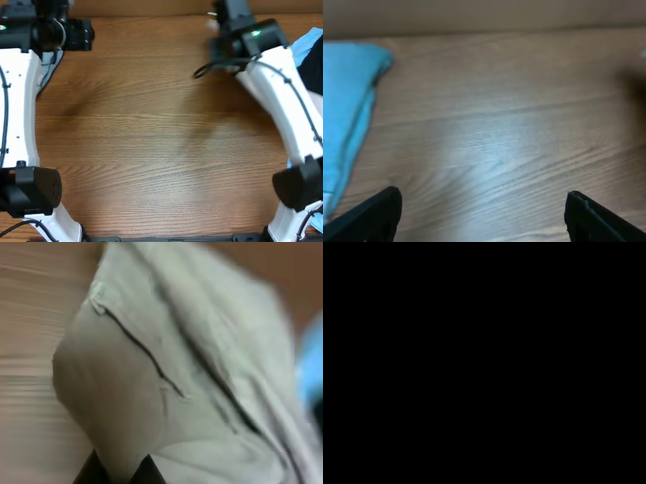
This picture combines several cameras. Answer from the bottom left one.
distance from camera to the beige garment at column 194, row 374 (cm): 35
pixel column 31, row 472 range from camera (cm): 30
estimated 3D distance, the beige garment at column 194, row 374 to pixel column 162, row 348 (cm): 5
pixel column 4, row 337 depth from viewpoint (cm): 30
pixel column 238, row 313 depth estimate (cm): 36
viewer distance to pixel column 307, row 348 (cm): 39
pixel column 31, row 472 / pixel column 4, row 337 distance (cm): 15
measured distance pixel column 302, row 337 to pixel column 171, row 276 (cm): 19
